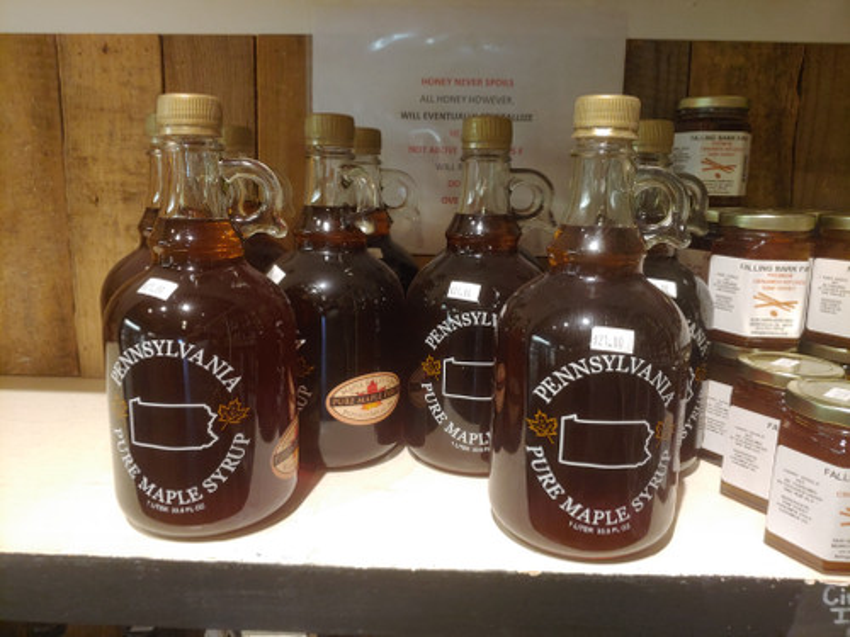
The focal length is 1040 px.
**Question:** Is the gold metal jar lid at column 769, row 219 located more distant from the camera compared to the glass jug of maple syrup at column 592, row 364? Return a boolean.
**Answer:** True

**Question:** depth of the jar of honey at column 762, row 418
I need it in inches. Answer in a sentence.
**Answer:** Along the camera's viewing axis, the jar of honey at column 762, row 418 is 25.5 inches out.

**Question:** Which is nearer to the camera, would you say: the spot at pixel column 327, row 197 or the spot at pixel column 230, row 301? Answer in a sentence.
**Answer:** From the camera's viewpoint, the closer of the spot at pixel column 327, row 197 and the spot at pixel column 230, row 301 is the spot at pixel column 230, row 301.

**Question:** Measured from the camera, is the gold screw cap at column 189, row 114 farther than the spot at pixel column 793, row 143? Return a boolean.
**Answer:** False

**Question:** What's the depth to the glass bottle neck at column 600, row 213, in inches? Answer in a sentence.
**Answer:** The glass bottle neck at column 600, row 213 has a depth from the camera of 23.6 inches.

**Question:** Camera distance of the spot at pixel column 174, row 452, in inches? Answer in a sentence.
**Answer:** The camera's distance to the spot at pixel column 174, row 452 comes out to 23.5 inches.

